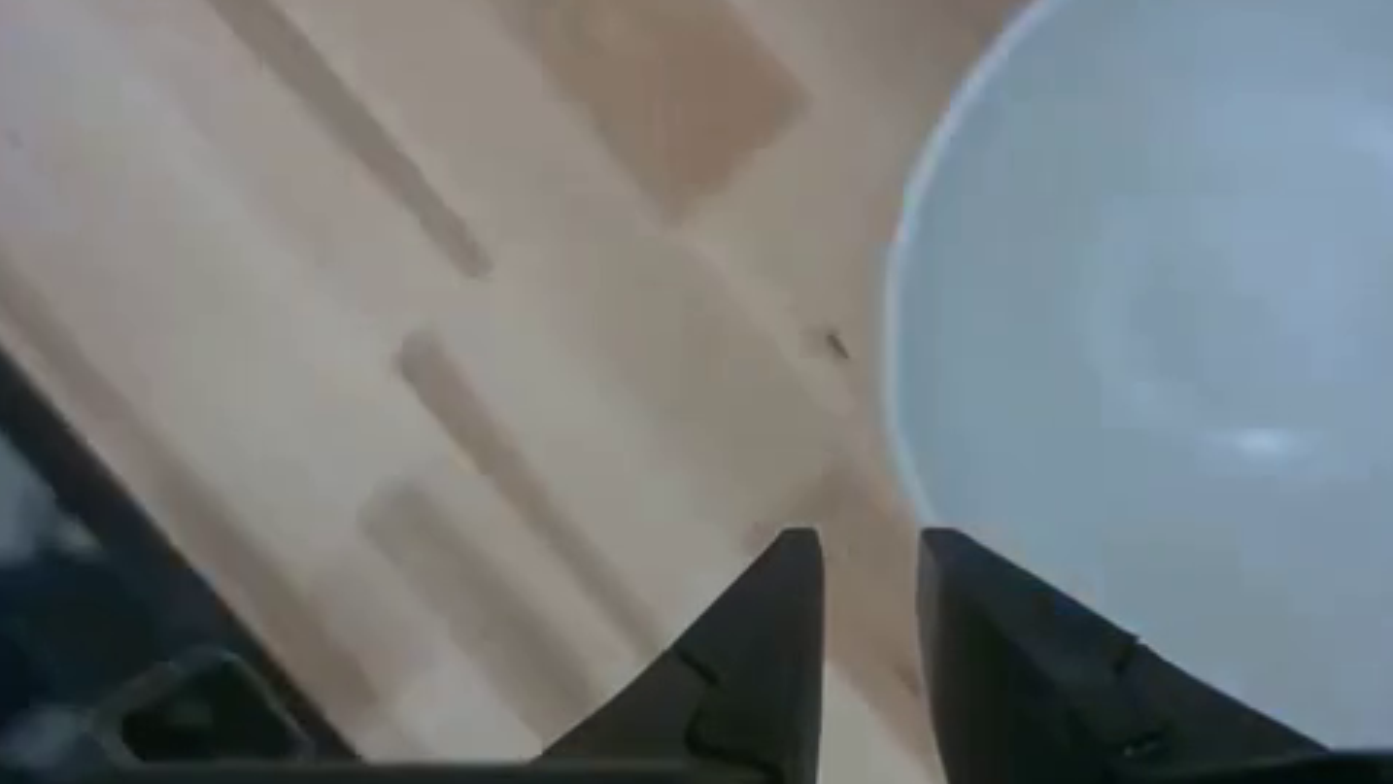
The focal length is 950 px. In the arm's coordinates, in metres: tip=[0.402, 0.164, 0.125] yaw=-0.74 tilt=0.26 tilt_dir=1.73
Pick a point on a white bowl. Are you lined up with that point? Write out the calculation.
White bowl: pixel (1295, 287)
Spot straight below the gripper: (930, 369)
Error right in the picture ≈ 0.082 m
Error up in the picture ≈ 0.023 m
Picture right, in the arm's axes = (cos(yaw), sin(yaw)) = (cos(-0.74), sin(-0.74)) = (0.738, -0.674)
Picture up, in the arm's axes = (-sin(yaw), cos(yaw)) = (0.674, 0.738)
Move = error right * picture right + error up * picture up = 0.082 * (0.738, -0.674) + 0.023 * (0.674, 0.738) = (0.076, -0.038) m
New position = tip + move = (0.402, 0.164) + (0.076, -0.038) = (0.478, 0.126) m
Distance to move = sqrt(0.076^2 + (-0.038)^2) = 0.085 m
Lined up (within 0.02 m)? 0.085 >= 0.02, so no
